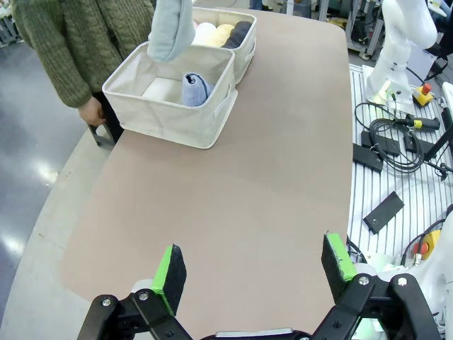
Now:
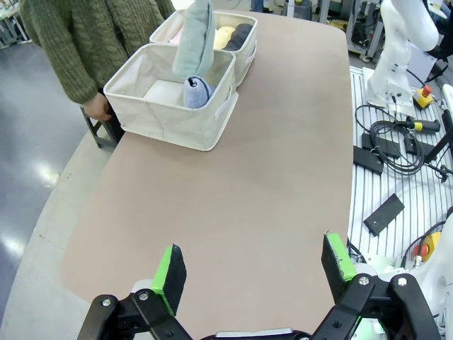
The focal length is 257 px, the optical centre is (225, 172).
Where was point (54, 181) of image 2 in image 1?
[54, 180]
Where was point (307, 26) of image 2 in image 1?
[307, 24]
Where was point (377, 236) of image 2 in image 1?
[377, 234]
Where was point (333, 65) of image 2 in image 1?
[333, 63]
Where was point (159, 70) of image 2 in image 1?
[158, 68]
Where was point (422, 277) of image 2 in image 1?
[421, 275]
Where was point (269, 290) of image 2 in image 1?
[269, 288]
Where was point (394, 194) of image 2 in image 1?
[394, 192]
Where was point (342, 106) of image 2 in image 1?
[342, 104]
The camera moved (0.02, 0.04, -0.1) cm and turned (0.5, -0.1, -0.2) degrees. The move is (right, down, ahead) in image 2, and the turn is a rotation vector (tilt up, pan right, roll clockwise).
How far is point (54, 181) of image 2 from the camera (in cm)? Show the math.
In image 1: (54, 180)
Lens distortion: too large to triangulate
Depth ≈ 161.6 cm
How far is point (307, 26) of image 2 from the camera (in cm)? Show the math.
In image 1: (307, 24)
Lens distortion: too large to triangulate
Depth ≈ 90.2 cm
